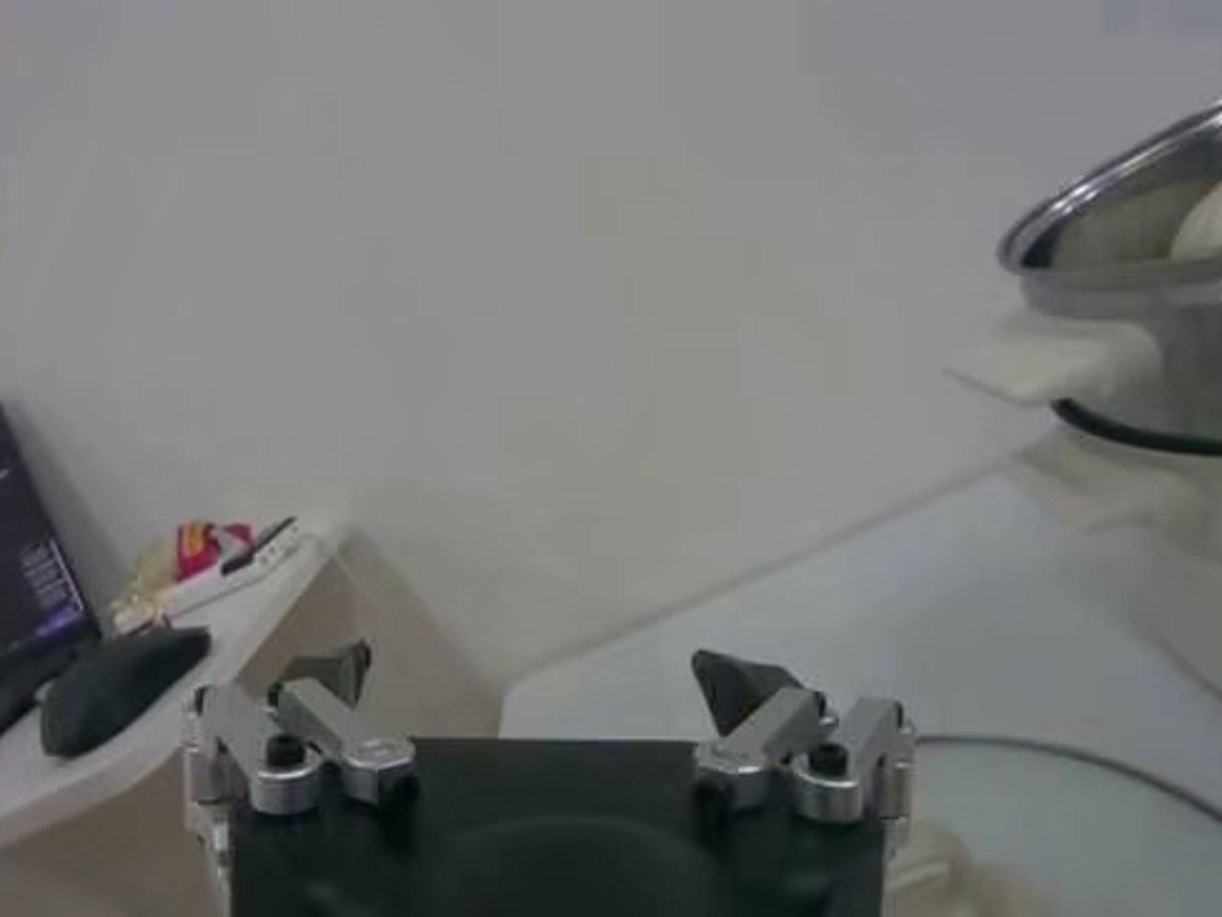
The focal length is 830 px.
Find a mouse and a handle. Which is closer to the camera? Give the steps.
Mouse: at (111, 685), depth ≈ 46.3 cm
Handle: at (1052, 359), depth ≈ 30.8 cm
Comparison: 30.8 < 46.3
Answer: handle
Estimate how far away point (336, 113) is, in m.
0.643
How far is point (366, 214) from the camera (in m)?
0.659
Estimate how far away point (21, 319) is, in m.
0.726
